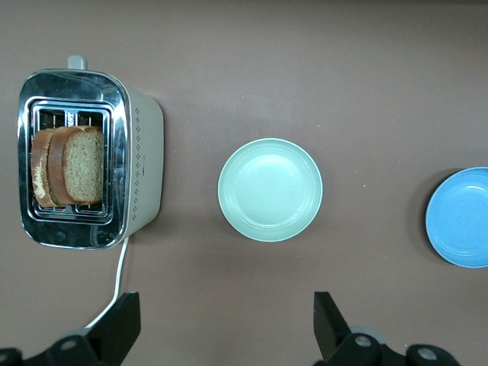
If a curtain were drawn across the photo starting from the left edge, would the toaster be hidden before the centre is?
yes
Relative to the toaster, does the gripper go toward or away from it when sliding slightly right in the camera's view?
away from
